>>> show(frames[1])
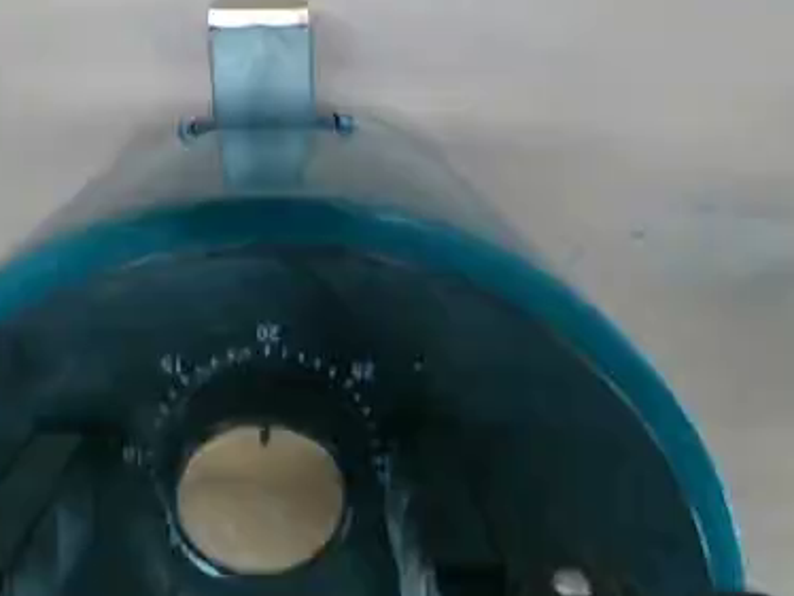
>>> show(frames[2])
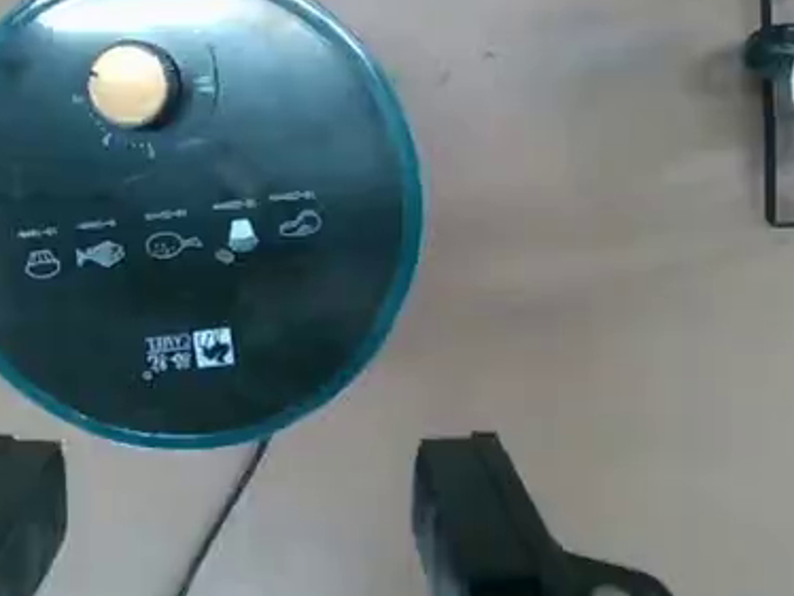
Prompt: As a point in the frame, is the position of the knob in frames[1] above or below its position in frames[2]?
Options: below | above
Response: below

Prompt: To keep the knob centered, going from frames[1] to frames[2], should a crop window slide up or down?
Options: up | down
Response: up

